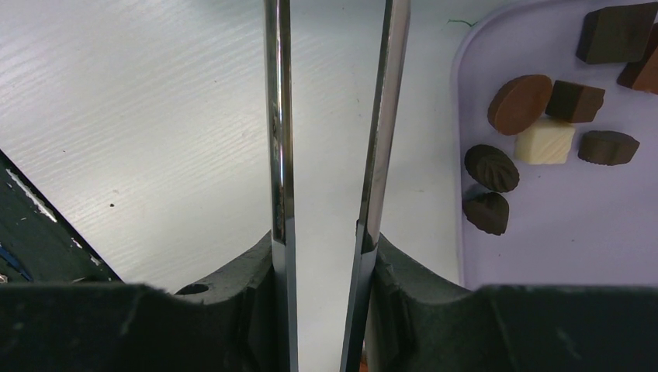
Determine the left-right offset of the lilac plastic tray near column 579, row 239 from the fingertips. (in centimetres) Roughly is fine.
18 centimetres to the right
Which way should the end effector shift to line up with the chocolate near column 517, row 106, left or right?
right
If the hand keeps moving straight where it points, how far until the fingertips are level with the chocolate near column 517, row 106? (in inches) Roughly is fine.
roughly 3 inches
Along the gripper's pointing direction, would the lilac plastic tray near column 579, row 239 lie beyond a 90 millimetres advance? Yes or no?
no
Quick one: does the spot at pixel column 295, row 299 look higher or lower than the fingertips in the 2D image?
lower
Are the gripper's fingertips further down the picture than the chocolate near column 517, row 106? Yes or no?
yes
